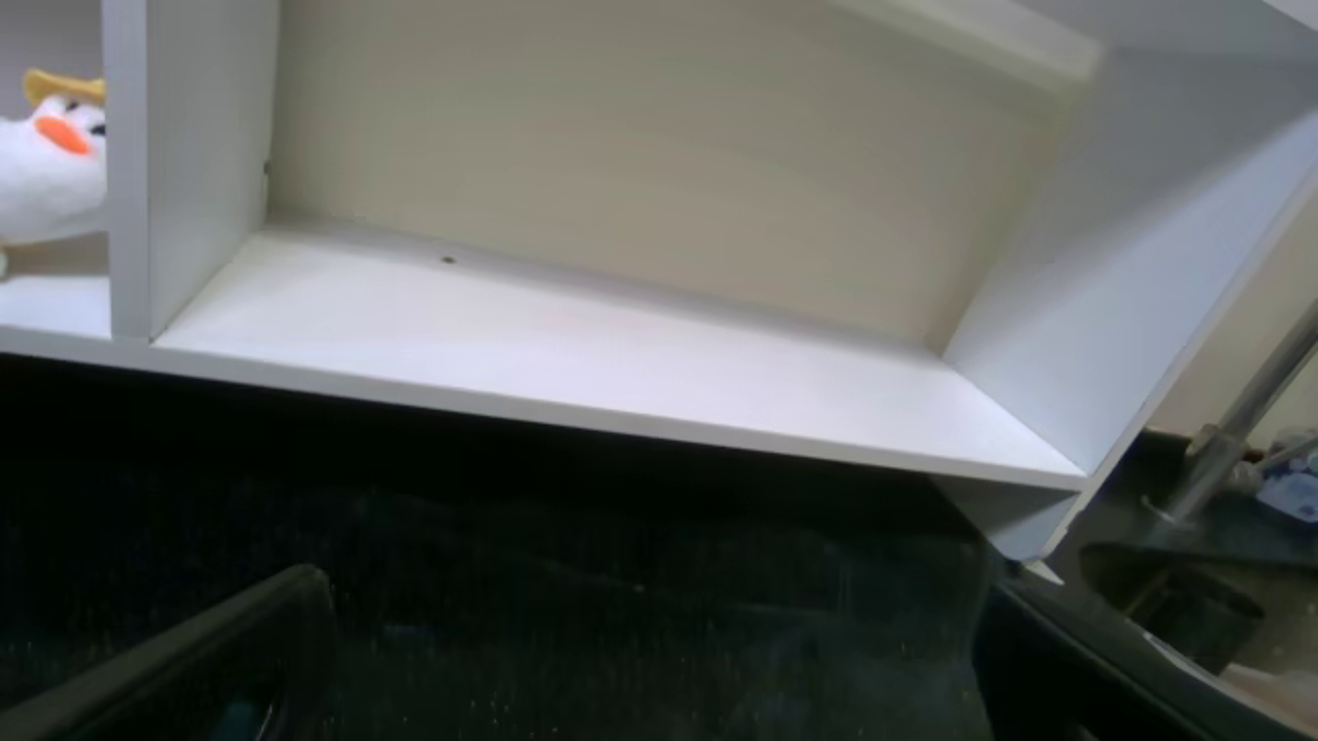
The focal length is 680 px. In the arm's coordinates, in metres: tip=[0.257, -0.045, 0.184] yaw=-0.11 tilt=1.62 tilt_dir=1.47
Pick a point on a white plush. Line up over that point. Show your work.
White plush: at (52, 178)
Spot straight below the gripper: below the image
Offset right in the image: about -0.236 m
Offset up in the image: about 0.184 m
Image right, in the arm's axes = (cos(yaw), sin(yaw)) = (cos(-0.11), sin(-0.11)) = (0.994, -0.110)
Image up, in the arm's axes = (-sin(yaw), cos(yaw)) = (0.110, 0.994)
Move = offset right * image right + offset up * image up = -0.236 * (0.994, -0.110) + 0.184 * (0.110, 0.994) = (-0.214, 0.209) m
Goal = tip + move = (0.257, -0.045) + (-0.214, 0.209) = (0.043, 0.164) m
Distance to move = sqrt((-0.214)^2 + 0.209^2) = 0.299 m
Lined up before the move (within 0.02 m)? 0.299 >= 0.02, so no
